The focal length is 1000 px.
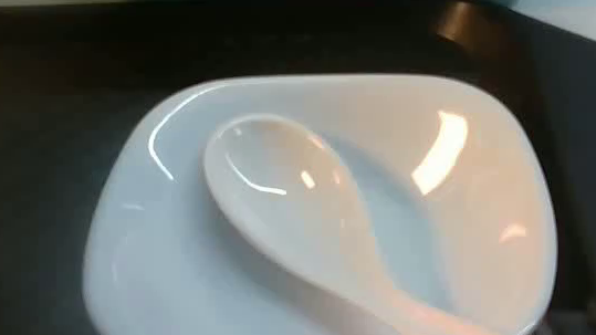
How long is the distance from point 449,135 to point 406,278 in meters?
0.048

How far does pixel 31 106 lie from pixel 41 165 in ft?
0.114

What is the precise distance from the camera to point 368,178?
310 mm

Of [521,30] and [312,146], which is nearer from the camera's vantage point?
[312,146]

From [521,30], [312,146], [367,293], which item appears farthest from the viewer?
[521,30]

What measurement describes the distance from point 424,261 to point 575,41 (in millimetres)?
113

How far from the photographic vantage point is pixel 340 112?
0.315 m

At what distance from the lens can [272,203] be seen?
305 mm

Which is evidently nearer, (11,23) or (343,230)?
(343,230)

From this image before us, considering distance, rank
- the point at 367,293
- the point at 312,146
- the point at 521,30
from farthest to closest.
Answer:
the point at 521,30 > the point at 312,146 > the point at 367,293

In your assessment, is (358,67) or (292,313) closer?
(292,313)

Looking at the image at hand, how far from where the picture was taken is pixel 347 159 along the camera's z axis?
312 millimetres

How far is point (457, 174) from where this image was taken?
11.76 inches

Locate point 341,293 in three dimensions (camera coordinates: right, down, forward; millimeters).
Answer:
(12, 34, 270)

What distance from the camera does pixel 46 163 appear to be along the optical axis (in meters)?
0.348

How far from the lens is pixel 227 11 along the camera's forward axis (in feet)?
1.299

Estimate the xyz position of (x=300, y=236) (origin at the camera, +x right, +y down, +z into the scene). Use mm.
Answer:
(1, 20, 297)

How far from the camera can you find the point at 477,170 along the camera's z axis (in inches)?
11.64

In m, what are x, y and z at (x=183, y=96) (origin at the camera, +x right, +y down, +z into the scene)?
(-0.036, -0.022, 0.316)

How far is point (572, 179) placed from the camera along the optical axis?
0.993 feet

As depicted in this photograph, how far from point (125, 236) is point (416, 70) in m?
0.140

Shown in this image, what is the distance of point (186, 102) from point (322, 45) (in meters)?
0.088

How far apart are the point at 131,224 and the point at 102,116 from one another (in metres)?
0.085
